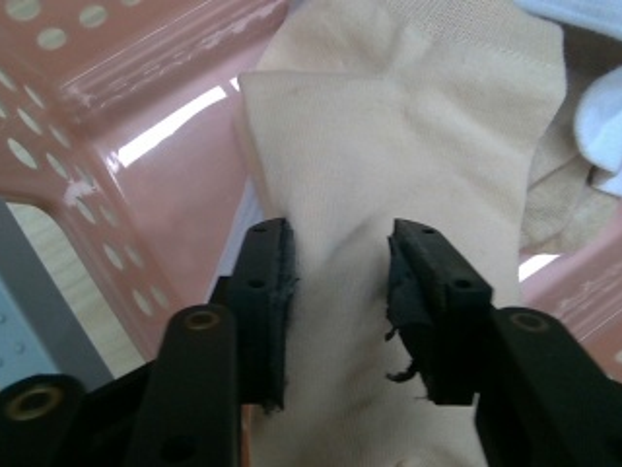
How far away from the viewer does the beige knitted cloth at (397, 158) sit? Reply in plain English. In camera coordinates, the beige knitted cloth at (397, 158) has a depth of 11.0cm.
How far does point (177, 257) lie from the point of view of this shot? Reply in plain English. Point (177, 257) sits 15.3cm from the camera.
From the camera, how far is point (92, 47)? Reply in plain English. Measured from the camera, point (92, 47) is 14.5cm away.
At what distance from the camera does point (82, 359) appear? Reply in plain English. From the lens, point (82, 359) is about 7.8cm away.
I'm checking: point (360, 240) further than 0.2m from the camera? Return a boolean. false
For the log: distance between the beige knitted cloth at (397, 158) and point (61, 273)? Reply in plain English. Measured in 3D, the distance from the beige knitted cloth at (397, 158) to point (61, 273) is 12.6cm.
